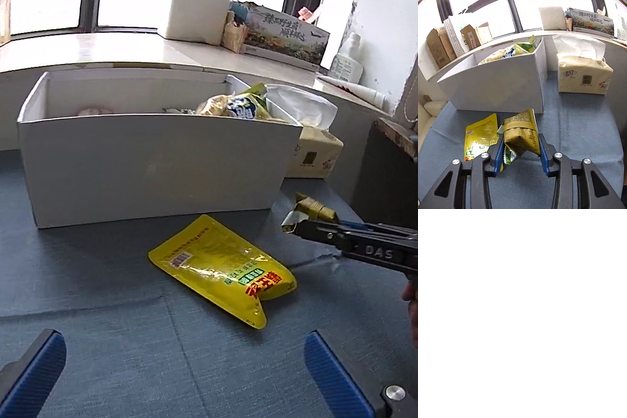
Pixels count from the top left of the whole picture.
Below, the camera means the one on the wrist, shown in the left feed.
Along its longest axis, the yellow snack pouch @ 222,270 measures 11.5 cm.
